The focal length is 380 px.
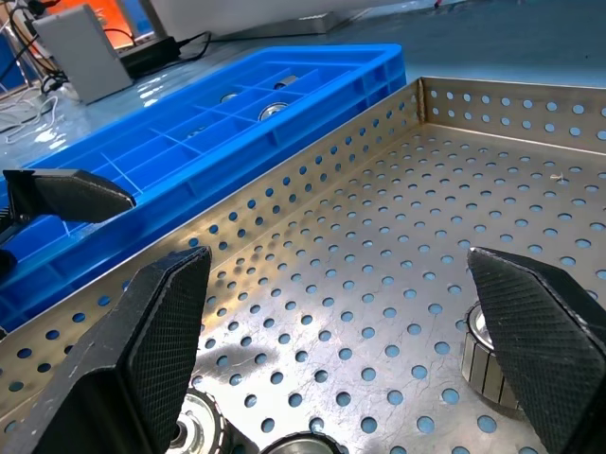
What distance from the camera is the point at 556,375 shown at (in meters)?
0.067

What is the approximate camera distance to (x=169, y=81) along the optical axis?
30.38 inches

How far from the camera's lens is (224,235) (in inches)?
9.57

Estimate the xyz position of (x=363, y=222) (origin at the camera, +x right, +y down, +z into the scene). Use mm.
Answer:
(42, -4, 241)

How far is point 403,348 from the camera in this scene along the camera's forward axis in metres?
0.166

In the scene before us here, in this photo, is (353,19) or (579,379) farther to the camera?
(353,19)

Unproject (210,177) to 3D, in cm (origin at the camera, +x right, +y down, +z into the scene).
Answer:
(-5.8, -3.4, 24.6)

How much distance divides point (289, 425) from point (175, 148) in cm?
26.5

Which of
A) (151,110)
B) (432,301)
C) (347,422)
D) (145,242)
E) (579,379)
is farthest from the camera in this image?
(151,110)

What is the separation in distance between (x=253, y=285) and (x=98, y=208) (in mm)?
93

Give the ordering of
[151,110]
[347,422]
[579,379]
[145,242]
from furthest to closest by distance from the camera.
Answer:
[151,110] > [145,242] > [347,422] > [579,379]

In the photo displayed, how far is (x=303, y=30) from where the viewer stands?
74.8cm

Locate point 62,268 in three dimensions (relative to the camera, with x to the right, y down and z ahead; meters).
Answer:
(-0.132, 0.022, 0.208)

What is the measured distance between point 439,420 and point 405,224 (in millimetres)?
115

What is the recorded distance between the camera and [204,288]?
0.298 feet

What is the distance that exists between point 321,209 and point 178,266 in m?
0.189

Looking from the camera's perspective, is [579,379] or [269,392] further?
[269,392]

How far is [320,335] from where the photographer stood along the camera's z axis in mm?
184

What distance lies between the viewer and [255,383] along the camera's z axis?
174mm

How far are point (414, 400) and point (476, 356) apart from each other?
34mm

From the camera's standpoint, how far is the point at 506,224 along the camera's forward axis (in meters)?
0.203

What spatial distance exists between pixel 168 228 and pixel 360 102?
0.582ft
